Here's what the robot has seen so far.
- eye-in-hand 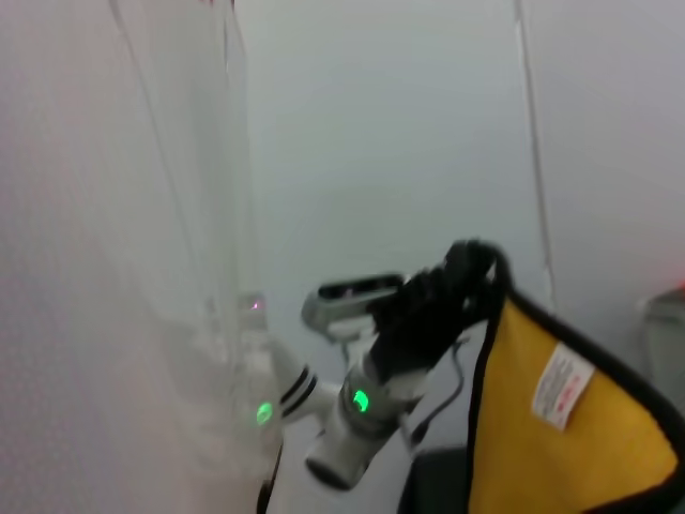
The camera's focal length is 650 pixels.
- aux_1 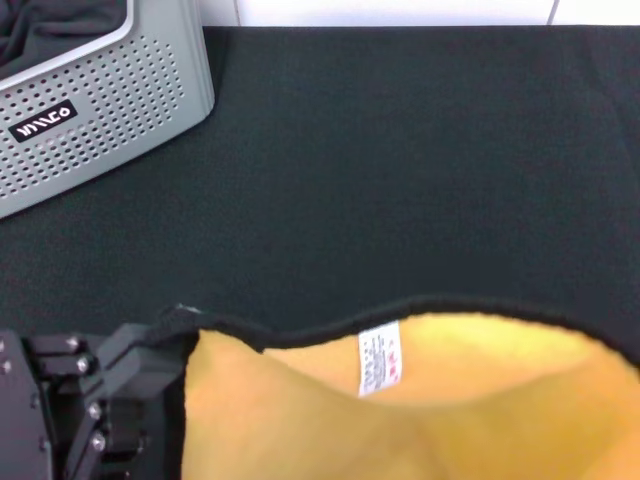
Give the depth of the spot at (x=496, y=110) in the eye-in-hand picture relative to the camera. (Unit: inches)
30.5 inches
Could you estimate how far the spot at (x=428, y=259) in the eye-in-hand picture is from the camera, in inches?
31.9 inches
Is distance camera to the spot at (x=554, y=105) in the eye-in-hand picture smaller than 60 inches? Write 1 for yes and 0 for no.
1
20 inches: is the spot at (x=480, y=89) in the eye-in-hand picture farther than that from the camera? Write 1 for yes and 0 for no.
1
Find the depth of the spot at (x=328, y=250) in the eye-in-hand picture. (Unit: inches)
32.6 inches
